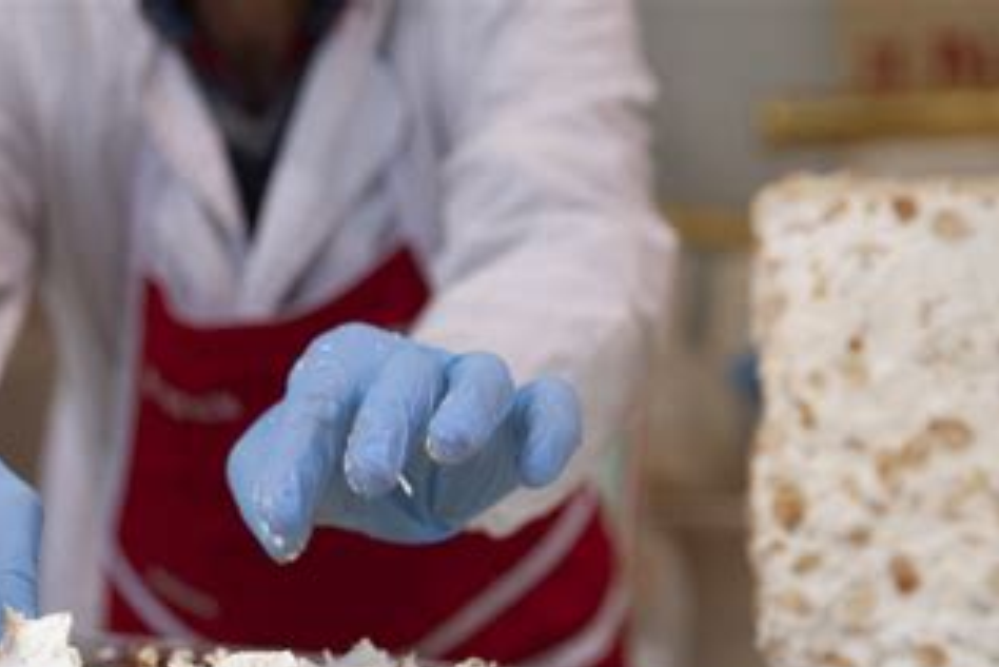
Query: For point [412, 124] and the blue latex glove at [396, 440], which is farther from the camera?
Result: Point [412, 124].
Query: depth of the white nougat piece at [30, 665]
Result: Approximately 1.09 m.
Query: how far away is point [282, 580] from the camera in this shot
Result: Approximately 1.59 m.
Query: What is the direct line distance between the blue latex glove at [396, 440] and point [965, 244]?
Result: Approximately 0.31 m.
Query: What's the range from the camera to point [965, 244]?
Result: Approximately 1.24 m.
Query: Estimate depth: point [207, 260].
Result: Approximately 1.59 m.
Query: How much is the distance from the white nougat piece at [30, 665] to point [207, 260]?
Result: Approximately 0.54 m.
